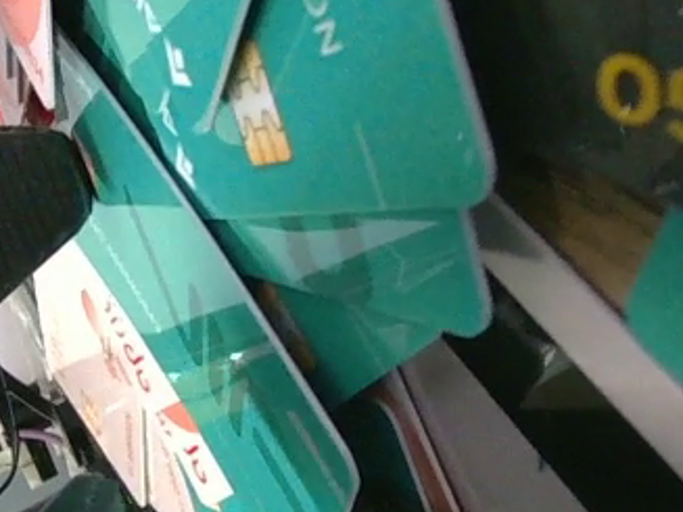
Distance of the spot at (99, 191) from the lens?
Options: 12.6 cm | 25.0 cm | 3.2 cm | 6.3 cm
12.6 cm

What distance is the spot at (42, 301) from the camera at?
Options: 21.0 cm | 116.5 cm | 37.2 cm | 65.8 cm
21.0 cm

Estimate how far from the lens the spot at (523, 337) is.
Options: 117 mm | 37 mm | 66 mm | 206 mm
66 mm

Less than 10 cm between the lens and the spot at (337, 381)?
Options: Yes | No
Yes

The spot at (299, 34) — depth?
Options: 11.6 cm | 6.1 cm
6.1 cm

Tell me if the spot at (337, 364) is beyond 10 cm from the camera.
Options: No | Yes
No

